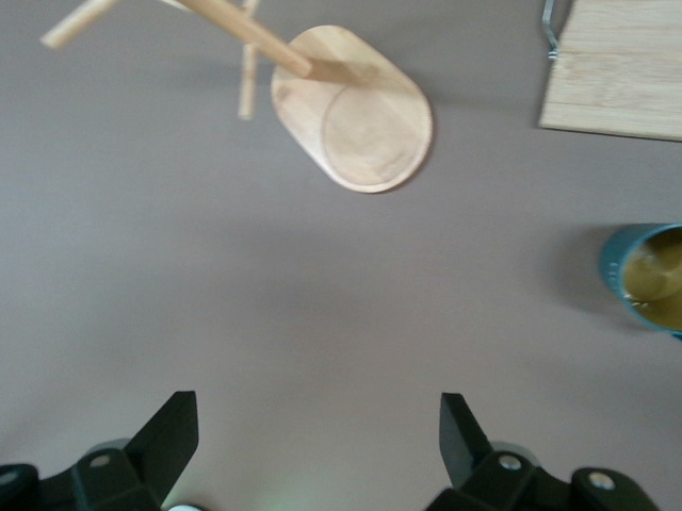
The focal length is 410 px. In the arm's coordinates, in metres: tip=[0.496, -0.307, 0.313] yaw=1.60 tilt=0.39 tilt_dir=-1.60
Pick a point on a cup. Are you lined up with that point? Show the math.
Cup: pixel (640, 261)
Going straight down, the gripper lands at: (444, 295)
Error right in the image: about 0.183 m
Error up in the image: about 0.040 m
Image right, in the arm's axes = (cos(yaw), sin(yaw)) = (cos(1.60), sin(1.60)) = (-0.029, 1.000)
Image up, in the arm's axes = (-sin(yaw), cos(yaw)) = (-1.000, -0.029)
Move = error right * image right + error up * image up = 0.183 * (-0.029, 1.000) + 0.040 * (-1.000, -0.029) = (-0.045, 0.182) m
Target = tip + move = (0.496, -0.307) + (-0.045, 0.182) = (0.451, -0.125) m
Length of the move = sqrt((-0.045)^2 + 0.182^2) = 0.187 m
Lined up (within 0.02 m)? 0.187 >= 0.02, so no
